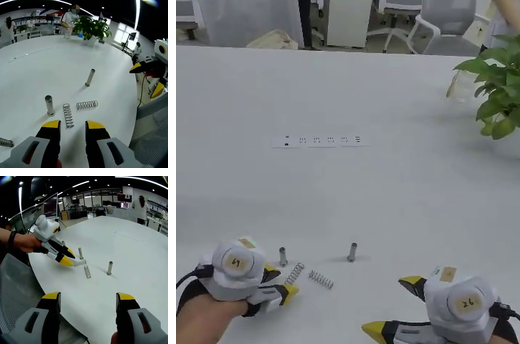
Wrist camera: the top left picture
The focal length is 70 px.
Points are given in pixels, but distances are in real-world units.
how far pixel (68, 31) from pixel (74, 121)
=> 90.1 cm.
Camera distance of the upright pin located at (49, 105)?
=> 10.8 cm.
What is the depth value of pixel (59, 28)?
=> 381.8 cm.
